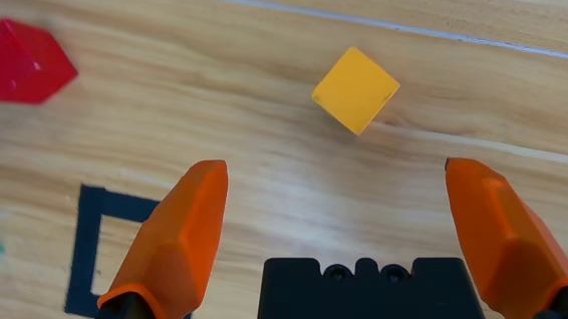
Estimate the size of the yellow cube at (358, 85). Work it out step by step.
Real size ≈ 4.0 cm
Endpoints: (333, 116), (376, 64)
Size in pixels = √((376 - 333)² + (116 - 64)²) = 67 px
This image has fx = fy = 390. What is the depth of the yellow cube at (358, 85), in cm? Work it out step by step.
Distance = focal length × real size / size in pixels = 390 × 4.0 / 67 = 23.3 cm
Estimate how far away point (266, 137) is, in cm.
28.1
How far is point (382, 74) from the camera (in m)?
0.234
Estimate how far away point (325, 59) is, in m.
0.274
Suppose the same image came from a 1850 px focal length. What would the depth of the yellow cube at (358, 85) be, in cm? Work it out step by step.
Distance = focal length × real size / size in pixels = 1850 × 4.0 / 67 = 110.4 cm
